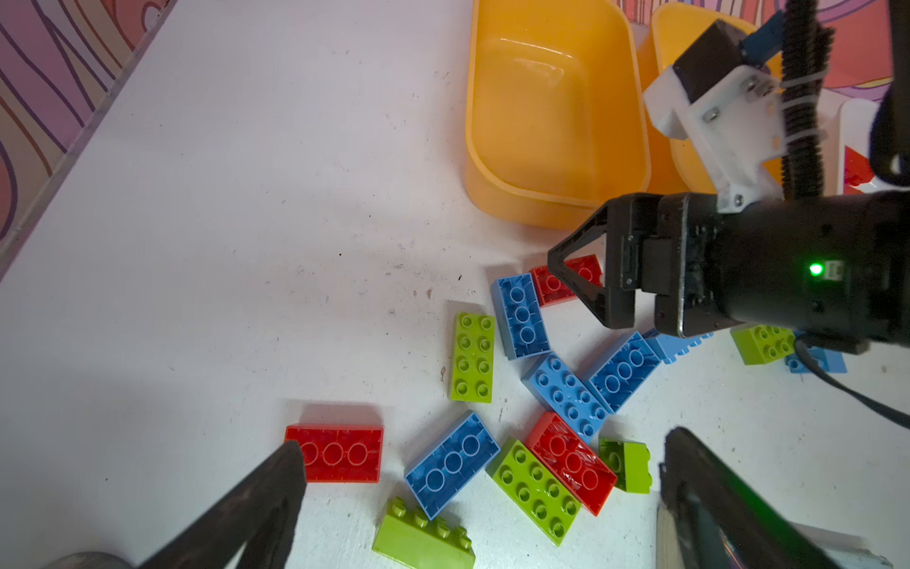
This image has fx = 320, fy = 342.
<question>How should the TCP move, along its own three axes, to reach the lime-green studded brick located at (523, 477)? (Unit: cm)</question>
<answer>right by 4.9, then down by 13.7, then forward by 8.5</answer>
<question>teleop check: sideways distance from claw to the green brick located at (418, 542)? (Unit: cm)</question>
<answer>left by 2.4</answer>
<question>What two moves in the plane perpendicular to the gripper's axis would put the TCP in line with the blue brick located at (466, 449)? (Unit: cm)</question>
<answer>right by 0.8, then down by 12.0</answer>
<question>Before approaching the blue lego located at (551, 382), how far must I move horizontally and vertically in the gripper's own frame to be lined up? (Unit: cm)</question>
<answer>right by 7.7, then down by 9.6</answer>
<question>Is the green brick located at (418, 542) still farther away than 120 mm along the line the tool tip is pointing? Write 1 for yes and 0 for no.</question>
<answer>0</answer>
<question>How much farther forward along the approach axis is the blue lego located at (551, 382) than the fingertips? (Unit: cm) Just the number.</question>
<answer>13.2</answer>
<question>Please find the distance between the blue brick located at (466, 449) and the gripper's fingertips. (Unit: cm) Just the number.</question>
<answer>15.3</answer>
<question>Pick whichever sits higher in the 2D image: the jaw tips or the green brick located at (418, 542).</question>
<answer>the jaw tips</answer>
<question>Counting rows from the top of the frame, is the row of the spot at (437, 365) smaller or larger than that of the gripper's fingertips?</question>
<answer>smaller</answer>
